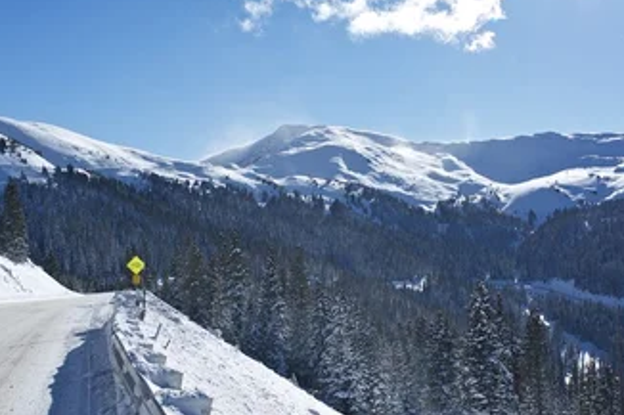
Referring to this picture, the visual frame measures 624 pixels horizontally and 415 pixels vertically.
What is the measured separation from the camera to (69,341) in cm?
2273

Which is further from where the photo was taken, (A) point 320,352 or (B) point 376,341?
(B) point 376,341

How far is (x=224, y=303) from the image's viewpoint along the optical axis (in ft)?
216

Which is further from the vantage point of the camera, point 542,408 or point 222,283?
point 222,283

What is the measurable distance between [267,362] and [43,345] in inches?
1632

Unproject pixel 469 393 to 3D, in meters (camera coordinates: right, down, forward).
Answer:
(11.25, 13.28, 45.41)

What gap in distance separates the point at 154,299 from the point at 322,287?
32.9 metres

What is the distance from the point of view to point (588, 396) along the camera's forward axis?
169ft

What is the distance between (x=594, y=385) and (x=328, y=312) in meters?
24.0

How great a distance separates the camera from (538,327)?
63.1m

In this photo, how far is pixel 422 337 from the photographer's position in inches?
2914

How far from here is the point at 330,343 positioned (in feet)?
186

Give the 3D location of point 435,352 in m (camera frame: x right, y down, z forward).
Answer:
(11.47, 13.60, 59.51)

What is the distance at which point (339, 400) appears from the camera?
5235cm

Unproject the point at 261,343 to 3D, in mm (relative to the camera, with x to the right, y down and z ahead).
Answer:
(-4843, 13152, 62016)

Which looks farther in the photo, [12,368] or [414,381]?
[414,381]

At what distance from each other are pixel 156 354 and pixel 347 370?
135ft

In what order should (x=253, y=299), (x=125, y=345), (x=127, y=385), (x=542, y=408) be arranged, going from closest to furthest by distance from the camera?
(x=127, y=385) < (x=125, y=345) < (x=542, y=408) < (x=253, y=299)

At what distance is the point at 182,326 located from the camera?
30.4 m

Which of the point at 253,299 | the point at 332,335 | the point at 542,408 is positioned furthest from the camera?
the point at 253,299

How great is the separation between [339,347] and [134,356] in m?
42.8

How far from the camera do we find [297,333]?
211ft

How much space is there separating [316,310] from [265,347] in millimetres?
6279
